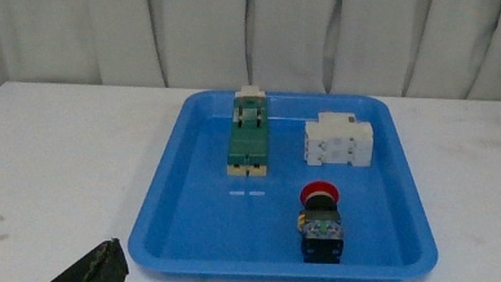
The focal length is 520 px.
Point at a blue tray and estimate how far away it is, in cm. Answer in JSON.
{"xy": [203, 232], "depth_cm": 49.2}
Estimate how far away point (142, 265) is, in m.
0.411
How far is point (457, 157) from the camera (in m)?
0.619
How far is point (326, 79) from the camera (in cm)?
75.1
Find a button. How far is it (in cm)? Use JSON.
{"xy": [319, 221], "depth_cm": 45.8}
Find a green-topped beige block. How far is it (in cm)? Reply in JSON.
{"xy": [248, 142], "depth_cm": 57.7}
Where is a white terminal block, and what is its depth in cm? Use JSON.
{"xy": [335, 140], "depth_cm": 57.7}
